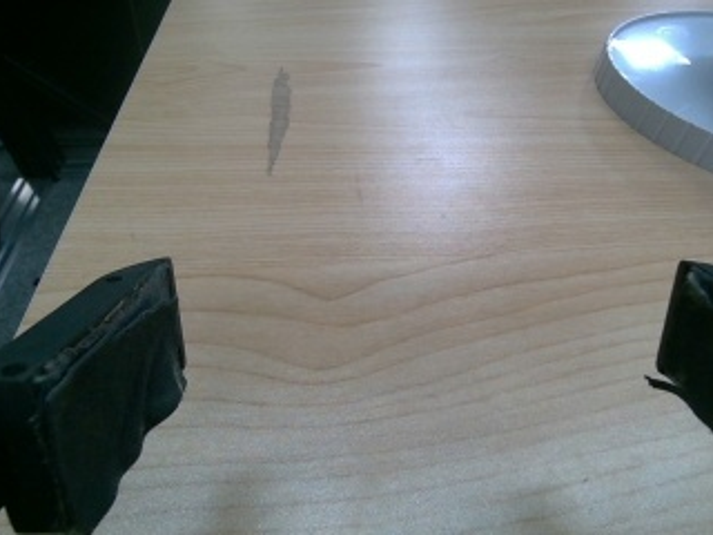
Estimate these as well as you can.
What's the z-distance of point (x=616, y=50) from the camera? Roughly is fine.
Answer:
I'd say 10 in.
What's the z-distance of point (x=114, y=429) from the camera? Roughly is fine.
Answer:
I'd say 3 in.
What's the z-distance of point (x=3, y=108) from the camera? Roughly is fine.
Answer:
I'd say 43 in.
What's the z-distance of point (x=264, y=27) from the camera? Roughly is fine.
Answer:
I'd say 11 in.
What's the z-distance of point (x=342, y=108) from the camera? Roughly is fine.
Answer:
I'd say 9 in.
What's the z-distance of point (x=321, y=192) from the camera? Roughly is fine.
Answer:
I'd say 7 in.
